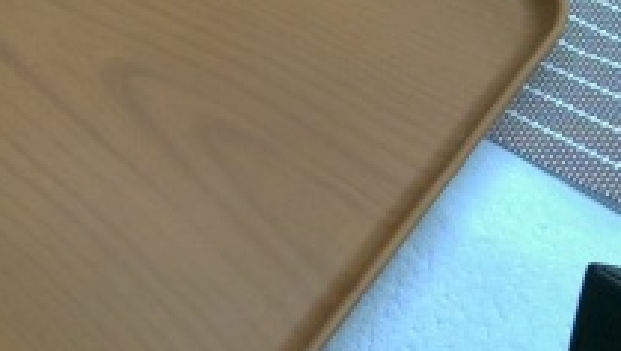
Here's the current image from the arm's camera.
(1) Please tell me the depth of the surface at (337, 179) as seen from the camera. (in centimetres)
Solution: Close to 20.2 centimetres.
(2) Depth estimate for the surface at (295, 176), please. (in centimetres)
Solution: 20.1 centimetres or so.
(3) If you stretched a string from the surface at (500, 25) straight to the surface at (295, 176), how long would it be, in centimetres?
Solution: roughly 9.4 centimetres
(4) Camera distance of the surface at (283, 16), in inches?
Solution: Around 9.3 inches.
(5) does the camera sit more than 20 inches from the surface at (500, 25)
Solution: no
